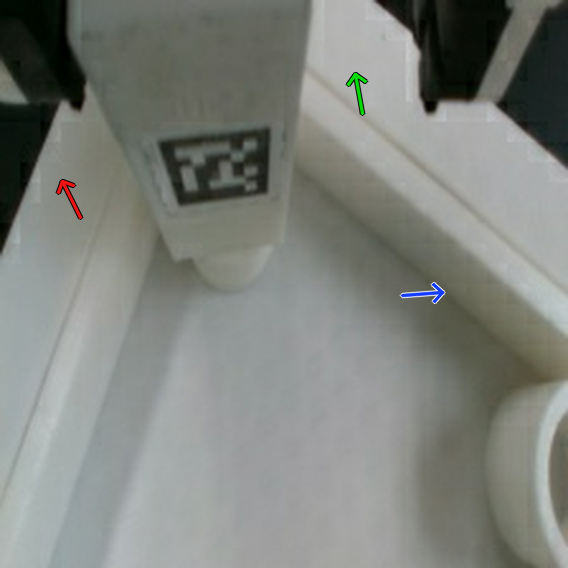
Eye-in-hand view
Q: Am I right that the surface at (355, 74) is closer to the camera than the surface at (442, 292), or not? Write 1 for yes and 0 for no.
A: 1
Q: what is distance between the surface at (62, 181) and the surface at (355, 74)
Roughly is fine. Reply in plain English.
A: Approximately 9 centimetres.
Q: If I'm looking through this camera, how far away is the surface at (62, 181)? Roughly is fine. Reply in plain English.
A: Estimated at 11 centimetres.
